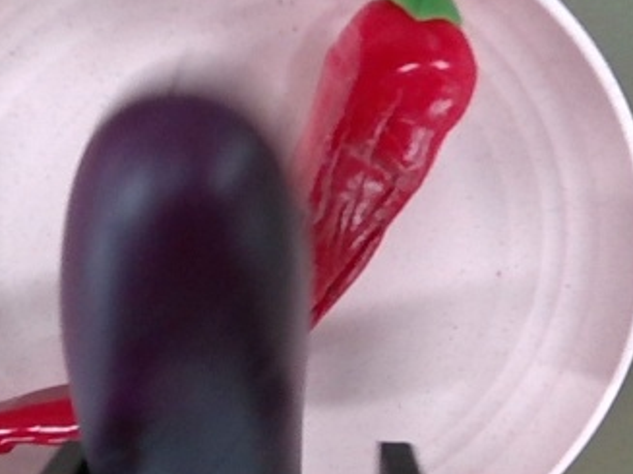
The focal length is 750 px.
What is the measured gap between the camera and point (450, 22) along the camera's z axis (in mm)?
149

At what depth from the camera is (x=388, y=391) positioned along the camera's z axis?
21.5 centimetres

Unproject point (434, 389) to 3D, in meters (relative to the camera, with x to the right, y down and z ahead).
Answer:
(0.033, 0.043, 0.215)

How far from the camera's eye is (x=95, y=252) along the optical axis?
114 mm

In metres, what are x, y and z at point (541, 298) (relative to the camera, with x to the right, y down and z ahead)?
(0.059, 0.016, 0.200)

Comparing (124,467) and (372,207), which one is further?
(372,207)

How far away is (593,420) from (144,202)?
0.469 feet

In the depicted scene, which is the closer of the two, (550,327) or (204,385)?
(204,385)

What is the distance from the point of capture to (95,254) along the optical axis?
0.114 meters

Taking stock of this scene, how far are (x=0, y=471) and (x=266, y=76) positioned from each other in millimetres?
125

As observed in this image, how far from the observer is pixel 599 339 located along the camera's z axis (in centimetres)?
19.6

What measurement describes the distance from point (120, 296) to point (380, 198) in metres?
0.067

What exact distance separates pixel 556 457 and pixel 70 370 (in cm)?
13.7

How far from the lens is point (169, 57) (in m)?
0.170

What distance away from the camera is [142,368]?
0.122 metres

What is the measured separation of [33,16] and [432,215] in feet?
0.351

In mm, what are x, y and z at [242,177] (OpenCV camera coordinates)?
(-12, -10, 119)

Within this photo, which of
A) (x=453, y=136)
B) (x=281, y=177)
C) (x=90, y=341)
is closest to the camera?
(x=90, y=341)

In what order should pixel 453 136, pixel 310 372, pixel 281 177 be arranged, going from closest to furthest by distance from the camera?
pixel 281 177 < pixel 453 136 < pixel 310 372

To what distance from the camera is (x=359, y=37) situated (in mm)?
150

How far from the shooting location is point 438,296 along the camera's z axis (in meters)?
0.205

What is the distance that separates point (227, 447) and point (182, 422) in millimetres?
11

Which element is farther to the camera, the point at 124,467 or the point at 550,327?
the point at 550,327
